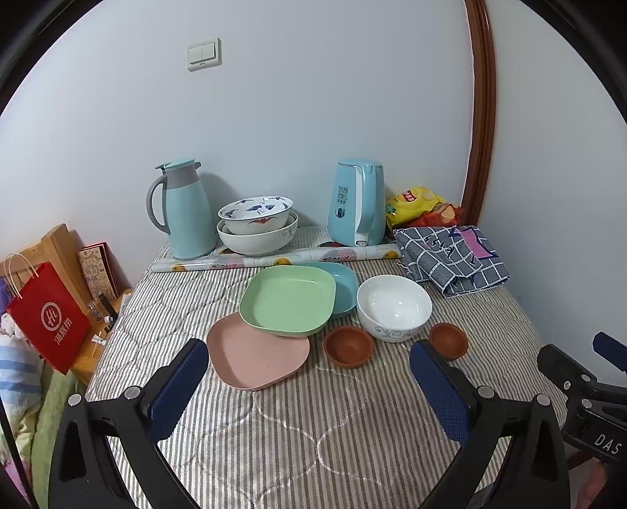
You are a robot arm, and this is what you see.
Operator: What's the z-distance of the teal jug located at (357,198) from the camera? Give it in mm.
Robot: approx. 500 mm
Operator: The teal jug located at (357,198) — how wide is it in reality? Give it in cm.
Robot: approx. 12.8 cm
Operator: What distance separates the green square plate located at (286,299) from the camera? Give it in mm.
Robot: approx. 396 mm
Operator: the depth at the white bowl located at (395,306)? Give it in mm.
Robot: approx. 398 mm
